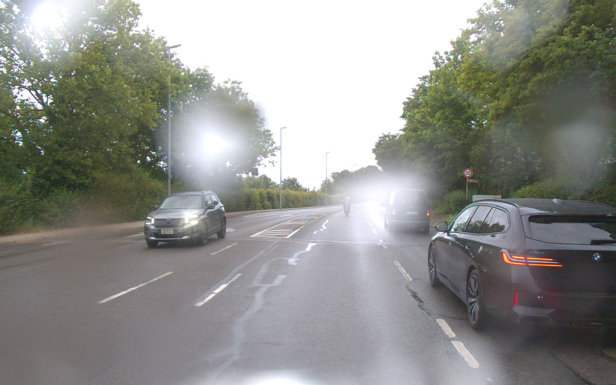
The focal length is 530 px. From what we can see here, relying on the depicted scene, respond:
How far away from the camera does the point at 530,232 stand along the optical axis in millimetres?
5063

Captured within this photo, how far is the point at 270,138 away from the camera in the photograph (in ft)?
184

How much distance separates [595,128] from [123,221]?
77.0ft

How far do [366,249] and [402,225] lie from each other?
24.1ft

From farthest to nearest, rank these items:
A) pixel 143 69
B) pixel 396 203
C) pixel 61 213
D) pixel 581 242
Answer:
1. pixel 143 69
2. pixel 61 213
3. pixel 396 203
4. pixel 581 242

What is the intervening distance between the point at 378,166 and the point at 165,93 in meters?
42.5

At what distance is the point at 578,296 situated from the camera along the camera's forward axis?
489cm

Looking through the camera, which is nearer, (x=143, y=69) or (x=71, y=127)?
(x=71, y=127)

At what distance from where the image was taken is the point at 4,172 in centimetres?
2187

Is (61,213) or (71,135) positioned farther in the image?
(71,135)

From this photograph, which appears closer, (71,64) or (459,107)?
(71,64)

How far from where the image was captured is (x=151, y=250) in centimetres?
1512

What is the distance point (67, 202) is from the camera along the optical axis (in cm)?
2385

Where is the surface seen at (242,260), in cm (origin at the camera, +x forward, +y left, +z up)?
(1245, 153, -152)

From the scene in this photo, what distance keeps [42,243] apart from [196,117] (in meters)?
23.6

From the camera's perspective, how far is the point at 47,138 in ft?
80.3

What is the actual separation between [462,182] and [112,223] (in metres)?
24.4

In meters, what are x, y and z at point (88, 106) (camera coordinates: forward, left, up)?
(25.55, 10.56, 3.93)

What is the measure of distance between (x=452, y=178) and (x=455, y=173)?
0.50 meters

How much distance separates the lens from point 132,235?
21067mm

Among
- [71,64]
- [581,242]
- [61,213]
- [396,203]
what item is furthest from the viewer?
[71,64]

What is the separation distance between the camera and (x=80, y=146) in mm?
25759

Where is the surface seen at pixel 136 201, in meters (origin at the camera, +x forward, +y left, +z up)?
(30.06, 9.70, -0.50)
